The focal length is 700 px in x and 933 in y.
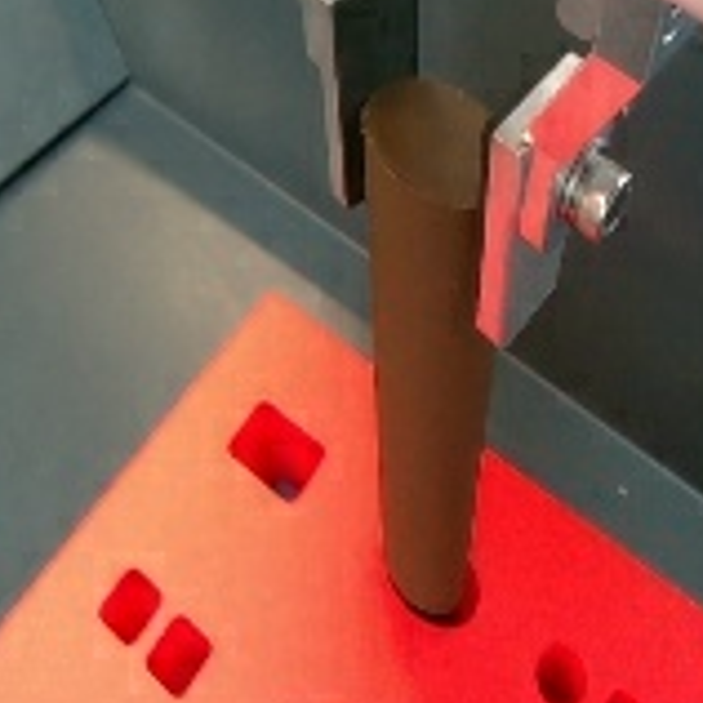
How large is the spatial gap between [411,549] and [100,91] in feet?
1.18

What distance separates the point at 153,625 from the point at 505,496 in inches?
5.41

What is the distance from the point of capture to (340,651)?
24.6 cm

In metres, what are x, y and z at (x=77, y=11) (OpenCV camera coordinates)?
(-0.178, -0.168, 0.471)

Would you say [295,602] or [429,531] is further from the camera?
[295,602]

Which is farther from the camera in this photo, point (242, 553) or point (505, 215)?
point (242, 553)

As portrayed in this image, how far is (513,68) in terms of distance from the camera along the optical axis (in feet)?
0.97

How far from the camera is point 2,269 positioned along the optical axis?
41.1 cm

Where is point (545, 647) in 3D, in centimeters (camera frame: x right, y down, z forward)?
(7.0, 8.0, 24.3)

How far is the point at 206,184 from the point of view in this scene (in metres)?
0.44

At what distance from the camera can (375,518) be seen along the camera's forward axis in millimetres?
271

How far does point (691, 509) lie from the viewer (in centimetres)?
31.7

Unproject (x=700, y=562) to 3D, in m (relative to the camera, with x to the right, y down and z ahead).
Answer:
(0.160, 0.073, 0.305)

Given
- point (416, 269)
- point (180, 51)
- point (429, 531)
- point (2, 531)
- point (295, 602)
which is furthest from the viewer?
point (180, 51)

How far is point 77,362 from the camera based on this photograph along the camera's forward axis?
377mm

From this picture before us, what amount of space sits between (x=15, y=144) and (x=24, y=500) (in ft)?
0.62

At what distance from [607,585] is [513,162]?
0.586ft

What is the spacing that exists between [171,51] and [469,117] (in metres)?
0.35

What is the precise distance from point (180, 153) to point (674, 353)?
0.31 m

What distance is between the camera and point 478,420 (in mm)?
183

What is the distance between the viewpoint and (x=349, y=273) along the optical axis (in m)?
0.40

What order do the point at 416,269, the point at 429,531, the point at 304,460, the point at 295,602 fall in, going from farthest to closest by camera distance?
the point at 304,460
the point at 295,602
the point at 429,531
the point at 416,269

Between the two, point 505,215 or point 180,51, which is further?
point 180,51
